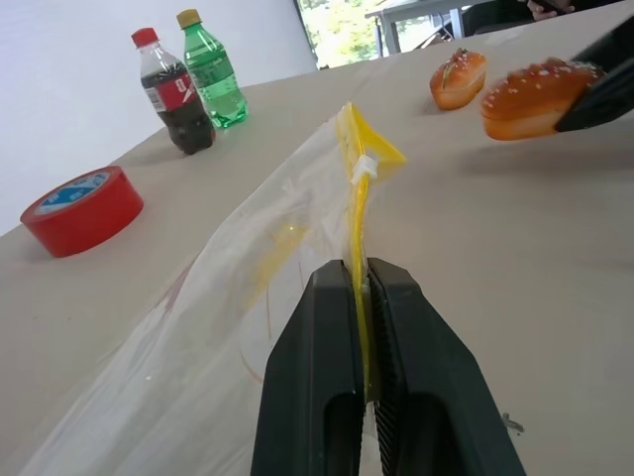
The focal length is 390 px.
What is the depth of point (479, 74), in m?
0.388
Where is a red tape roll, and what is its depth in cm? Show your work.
Location: (89, 208)
Opposite edges: (39, 240), (129, 183)
Apparent size = sqrt((129 - 39)**2 + (240 - 183)**2) = 107 px
Actual size ~ 10.8 cm
Depth = focal length * actual size / apparent size = 390 * 10.8 / 107 = 39.4 cm
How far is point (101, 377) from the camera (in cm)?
23.4
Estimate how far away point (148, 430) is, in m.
0.191
